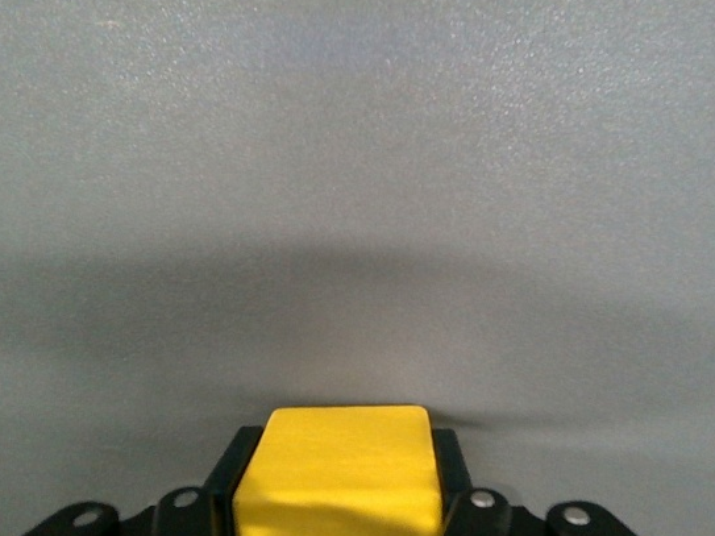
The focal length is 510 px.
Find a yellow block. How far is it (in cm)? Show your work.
Pixel: (337, 499)
Edges: (233, 500), (440, 500)
Size in pixels = 440 - 233 = 207 px
Real size ≈ 4.7 cm
Distance from the camera = focal length × real size / size in pixels = 510 × 4.7 / 207 = 11.6 cm
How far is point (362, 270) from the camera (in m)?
0.16
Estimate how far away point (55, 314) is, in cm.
16.2
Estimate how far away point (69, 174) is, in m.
0.15
